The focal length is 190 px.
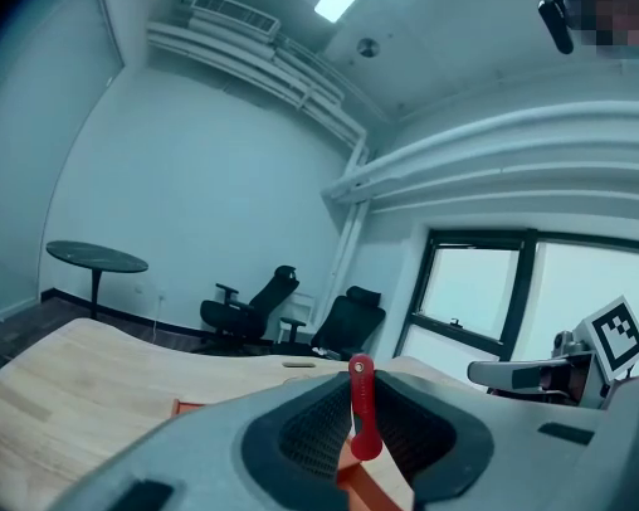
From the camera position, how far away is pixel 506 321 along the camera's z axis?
0.845 m

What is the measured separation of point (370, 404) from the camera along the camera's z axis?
0.070 metres

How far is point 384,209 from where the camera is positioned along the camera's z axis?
2037 millimetres

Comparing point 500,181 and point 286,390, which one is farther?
point 500,181

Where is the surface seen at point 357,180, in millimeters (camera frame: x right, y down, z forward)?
(349, -724, 1760)

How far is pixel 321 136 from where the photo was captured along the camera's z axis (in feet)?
7.506

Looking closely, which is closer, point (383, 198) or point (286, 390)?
point (286, 390)

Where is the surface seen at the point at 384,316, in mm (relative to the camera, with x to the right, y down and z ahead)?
(538, 513, 1481)

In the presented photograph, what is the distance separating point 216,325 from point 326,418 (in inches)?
66.71

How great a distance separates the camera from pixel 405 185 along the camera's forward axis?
1.495 m

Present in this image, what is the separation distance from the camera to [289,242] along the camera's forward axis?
216.5 centimetres

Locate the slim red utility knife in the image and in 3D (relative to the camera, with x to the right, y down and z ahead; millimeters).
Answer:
[362, 407], at (18, 70, 70)

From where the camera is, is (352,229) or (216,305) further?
(352,229)

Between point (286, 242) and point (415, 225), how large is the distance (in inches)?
53.54

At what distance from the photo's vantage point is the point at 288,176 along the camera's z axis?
213.2 cm

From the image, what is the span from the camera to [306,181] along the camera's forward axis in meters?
2.231

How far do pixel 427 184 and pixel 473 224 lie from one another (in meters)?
0.515

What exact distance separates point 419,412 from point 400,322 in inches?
68.57
